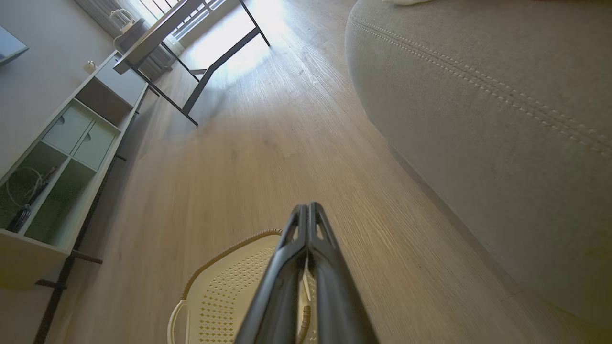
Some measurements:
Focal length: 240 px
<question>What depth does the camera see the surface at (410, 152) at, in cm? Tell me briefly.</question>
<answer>I'd say 38.8cm.</answer>
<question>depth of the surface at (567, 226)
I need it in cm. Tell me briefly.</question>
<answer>Roughly 16.4cm.</answer>
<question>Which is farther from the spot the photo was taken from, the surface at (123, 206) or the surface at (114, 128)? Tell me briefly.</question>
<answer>The surface at (114, 128), it's more distant.</answer>
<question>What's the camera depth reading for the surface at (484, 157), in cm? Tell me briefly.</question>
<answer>21.2cm, roughly.</answer>
